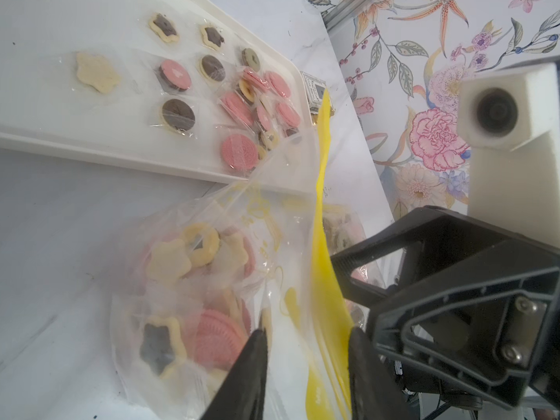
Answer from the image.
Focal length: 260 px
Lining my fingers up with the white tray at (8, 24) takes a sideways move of 209mm to the left.
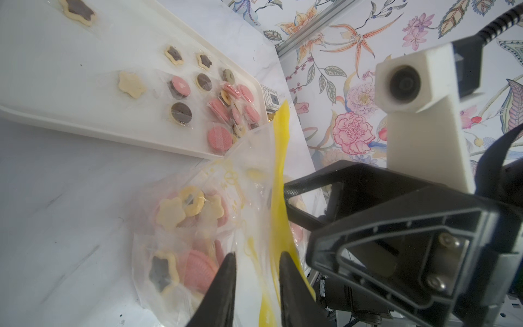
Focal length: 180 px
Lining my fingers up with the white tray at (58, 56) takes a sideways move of 200mm to the left.
